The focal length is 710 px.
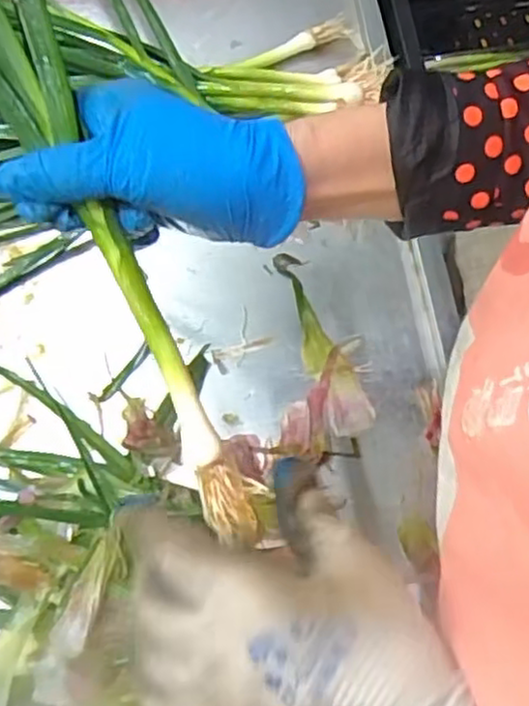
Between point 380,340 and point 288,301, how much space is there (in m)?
0.078

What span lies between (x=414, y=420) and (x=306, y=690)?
0.869ft

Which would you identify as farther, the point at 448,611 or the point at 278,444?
the point at 278,444

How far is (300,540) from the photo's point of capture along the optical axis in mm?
321

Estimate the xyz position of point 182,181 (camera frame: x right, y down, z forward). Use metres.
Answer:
(-0.035, -0.075, 0.308)

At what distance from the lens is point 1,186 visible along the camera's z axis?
1.015 feet

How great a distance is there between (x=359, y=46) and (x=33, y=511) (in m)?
0.495

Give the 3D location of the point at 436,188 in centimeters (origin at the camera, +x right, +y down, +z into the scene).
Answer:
(8.6, -8.2, 33.7)

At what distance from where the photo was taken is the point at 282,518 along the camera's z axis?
331mm

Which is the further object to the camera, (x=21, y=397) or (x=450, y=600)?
(x=21, y=397)

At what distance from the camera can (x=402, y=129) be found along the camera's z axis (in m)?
0.328

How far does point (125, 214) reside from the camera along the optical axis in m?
0.329

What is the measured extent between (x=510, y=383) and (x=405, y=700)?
0.124 meters

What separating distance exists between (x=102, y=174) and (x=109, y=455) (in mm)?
260

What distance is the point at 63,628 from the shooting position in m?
0.461

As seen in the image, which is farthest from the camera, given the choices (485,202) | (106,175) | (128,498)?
(128,498)

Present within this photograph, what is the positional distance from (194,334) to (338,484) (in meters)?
0.158

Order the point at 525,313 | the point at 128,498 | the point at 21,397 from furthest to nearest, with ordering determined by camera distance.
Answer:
the point at 21,397 → the point at 128,498 → the point at 525,313

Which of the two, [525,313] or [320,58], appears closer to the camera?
[525,313]

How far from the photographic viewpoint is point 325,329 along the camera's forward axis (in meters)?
0.546

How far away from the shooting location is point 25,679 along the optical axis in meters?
0.463

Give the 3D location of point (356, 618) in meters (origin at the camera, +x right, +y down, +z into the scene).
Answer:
(0.037, 0.103, 0.285)

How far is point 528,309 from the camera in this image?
0.904 feet
